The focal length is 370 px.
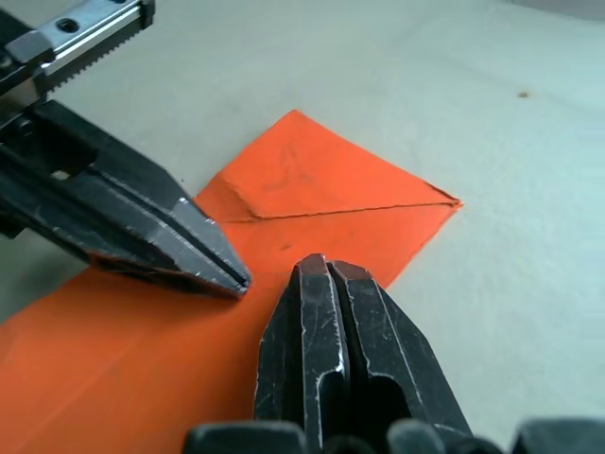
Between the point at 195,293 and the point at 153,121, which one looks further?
the point at 153,121

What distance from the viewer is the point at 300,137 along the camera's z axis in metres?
0.146

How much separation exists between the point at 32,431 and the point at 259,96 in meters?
0.141

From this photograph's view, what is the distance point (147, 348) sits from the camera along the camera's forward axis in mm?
102

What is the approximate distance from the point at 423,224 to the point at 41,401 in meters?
0.119

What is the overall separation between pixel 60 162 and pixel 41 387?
6.3 cm

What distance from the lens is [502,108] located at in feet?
0.473

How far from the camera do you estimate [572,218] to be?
112mm

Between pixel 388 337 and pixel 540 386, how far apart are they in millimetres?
50

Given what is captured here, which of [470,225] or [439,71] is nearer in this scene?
[470,225]

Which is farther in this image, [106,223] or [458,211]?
[458,211]

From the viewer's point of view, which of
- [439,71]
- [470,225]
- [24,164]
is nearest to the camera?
[24,164]

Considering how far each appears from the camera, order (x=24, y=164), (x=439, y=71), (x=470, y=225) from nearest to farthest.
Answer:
(x=24, y=164) < (x=470, y=225) < (x=439, y=71)

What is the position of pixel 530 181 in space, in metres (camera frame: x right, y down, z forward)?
(0.076, -0.014, 0.123)

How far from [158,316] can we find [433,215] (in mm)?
90

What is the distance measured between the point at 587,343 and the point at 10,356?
0.506 feet

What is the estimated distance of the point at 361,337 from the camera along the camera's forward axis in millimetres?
64

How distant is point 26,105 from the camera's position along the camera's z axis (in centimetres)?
10.1

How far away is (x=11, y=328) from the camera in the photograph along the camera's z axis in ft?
0.354

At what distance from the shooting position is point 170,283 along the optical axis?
4.27 inches

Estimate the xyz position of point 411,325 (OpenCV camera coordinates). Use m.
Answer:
(0.020, 0.019, 0.069)

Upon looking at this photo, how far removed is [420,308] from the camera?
0.334ft

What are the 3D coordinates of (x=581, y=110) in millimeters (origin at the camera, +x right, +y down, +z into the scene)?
(105, -43, 138)
